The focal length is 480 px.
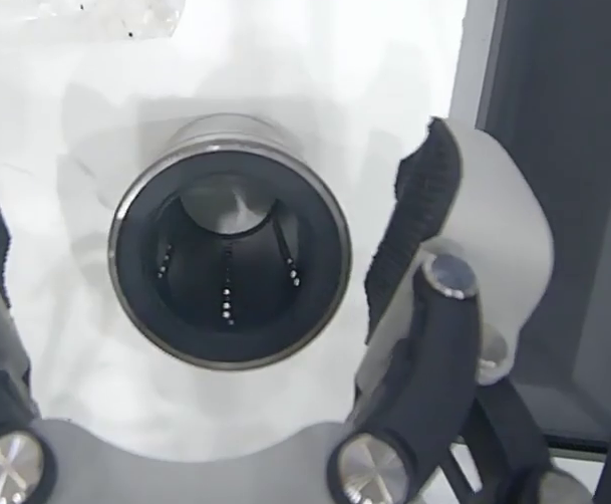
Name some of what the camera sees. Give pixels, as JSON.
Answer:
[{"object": "metal tube", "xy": [228, 276]}]

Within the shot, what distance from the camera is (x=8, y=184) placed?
0.15m

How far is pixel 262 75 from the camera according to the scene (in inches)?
5.89

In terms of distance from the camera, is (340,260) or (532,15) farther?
(532,15)

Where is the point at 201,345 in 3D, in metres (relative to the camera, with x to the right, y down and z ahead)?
(-0.022, 0.020, 0.103)

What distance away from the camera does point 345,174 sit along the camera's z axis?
0.542ft

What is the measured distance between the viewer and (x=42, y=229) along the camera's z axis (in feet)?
0.52

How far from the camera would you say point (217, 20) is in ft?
0.46

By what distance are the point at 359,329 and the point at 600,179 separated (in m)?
0.74

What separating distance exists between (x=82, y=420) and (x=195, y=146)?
147 mm

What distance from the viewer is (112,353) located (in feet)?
0.59

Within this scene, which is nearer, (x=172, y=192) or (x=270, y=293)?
(x=172, y=192)

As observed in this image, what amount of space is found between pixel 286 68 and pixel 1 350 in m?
0.11

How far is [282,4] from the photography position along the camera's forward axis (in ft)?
0.47

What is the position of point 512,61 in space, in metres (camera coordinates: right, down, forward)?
(0.299, -0.270, 0.711)

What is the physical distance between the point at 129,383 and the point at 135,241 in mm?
109

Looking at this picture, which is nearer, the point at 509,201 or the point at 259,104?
the point at 509,201

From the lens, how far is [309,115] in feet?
0.51
